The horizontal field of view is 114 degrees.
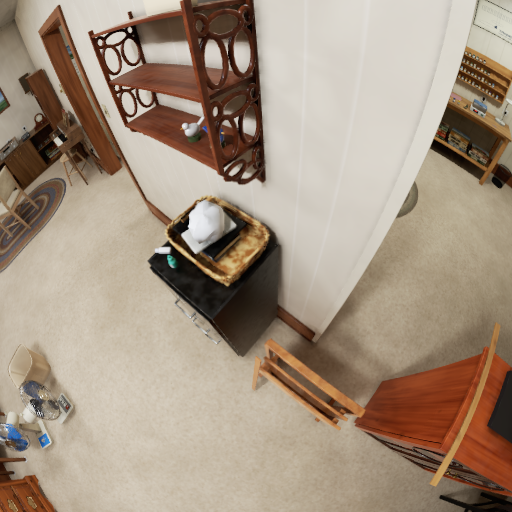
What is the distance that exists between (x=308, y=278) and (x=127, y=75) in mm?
1126

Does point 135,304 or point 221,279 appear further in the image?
point 135,304

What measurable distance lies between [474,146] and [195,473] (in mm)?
4733

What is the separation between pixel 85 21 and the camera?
730mm

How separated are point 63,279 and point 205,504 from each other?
2.491 meters

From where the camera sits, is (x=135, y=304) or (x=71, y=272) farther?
(x=71, y=272)

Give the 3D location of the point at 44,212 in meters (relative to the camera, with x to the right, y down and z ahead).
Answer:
(-3.066, -0.631, 2.818)

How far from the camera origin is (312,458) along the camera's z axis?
4.421 ft

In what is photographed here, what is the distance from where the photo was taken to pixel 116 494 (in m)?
1.177

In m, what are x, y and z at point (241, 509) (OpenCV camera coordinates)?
(-0.100, 1.753, 1.164)

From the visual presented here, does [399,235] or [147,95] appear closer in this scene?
[147,95]

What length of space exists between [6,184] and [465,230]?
223.57 inches

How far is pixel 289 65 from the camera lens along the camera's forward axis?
45.4 centimetres

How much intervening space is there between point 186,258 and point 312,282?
0.568m

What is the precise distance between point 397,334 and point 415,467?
1.103 m

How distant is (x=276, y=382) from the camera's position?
102.6 cm

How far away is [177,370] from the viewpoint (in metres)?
1.737

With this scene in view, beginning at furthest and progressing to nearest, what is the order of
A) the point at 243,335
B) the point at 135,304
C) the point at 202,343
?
the point at 135,304 > the point at 202,343 > the point at 243,335

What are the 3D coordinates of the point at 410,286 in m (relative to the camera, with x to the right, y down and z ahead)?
(1.331, 0.263, 1.936)

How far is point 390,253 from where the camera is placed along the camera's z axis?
2.116 m

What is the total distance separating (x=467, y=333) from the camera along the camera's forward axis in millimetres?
1648

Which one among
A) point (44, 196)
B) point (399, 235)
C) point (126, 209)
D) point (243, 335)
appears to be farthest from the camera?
point (44, 196)

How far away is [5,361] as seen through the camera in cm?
172.3
